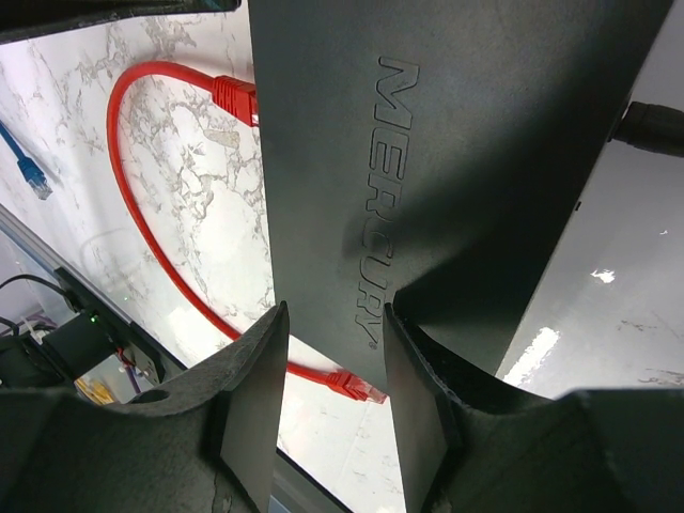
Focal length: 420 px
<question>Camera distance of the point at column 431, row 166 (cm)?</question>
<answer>11.0 centimeters</answer>
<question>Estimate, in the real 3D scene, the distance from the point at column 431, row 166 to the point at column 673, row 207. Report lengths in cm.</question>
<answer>6.1 centimeters</answer>
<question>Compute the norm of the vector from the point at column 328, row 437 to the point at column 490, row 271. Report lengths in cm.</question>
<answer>23.6 centimeters</answer>
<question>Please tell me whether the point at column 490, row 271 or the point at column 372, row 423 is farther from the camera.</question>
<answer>the point at column 372, row 423</answer>
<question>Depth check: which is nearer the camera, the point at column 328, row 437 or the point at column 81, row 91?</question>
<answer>the point at column 81, row 91</answer>
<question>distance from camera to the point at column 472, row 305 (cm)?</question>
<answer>12.6 centimeters</answer>
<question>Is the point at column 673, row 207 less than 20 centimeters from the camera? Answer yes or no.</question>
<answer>yes</answer>
